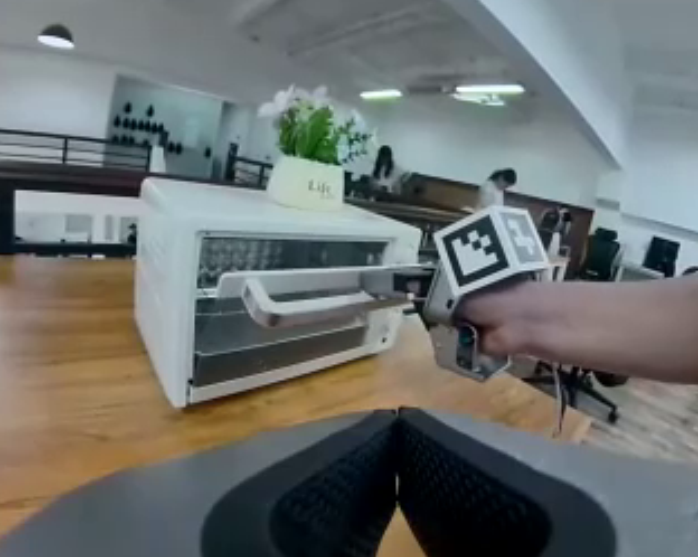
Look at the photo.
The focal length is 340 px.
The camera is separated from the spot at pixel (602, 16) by 94 inches.
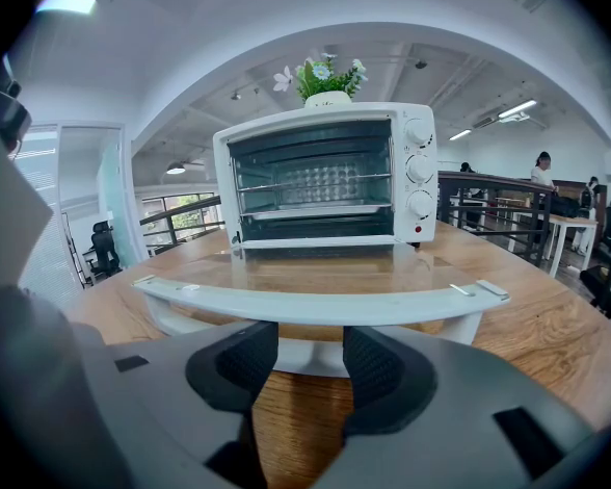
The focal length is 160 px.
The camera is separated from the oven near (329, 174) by 19 inches.
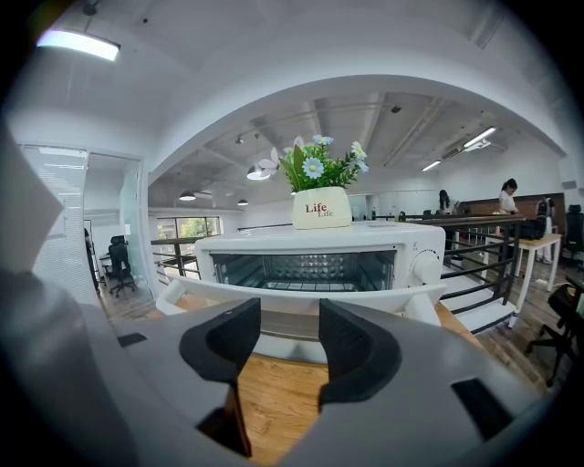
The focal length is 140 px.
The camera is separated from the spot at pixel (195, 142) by 59 inches.
